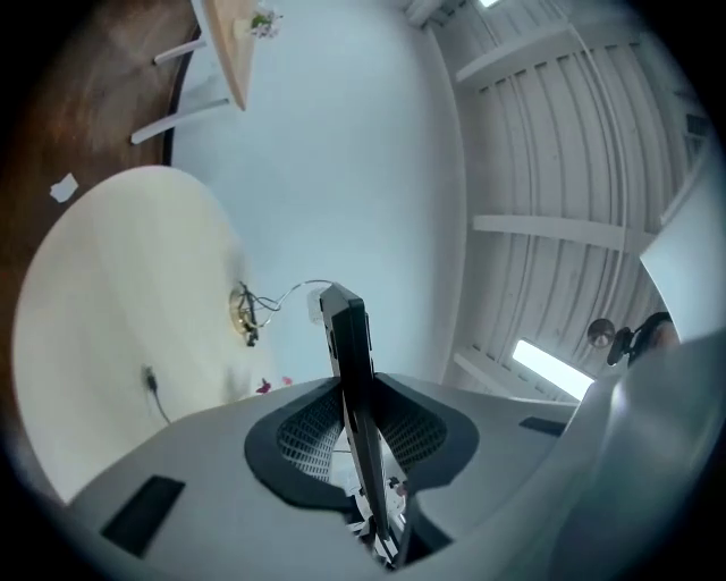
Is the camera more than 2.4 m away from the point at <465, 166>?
no
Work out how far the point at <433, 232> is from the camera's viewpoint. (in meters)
Close to 1.515 m.
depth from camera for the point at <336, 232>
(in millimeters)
Approximately 1260 mm.
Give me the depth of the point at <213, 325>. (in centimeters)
About 35.2 cm.
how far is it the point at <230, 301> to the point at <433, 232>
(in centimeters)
Around 163.1 cm.
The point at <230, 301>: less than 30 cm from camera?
no
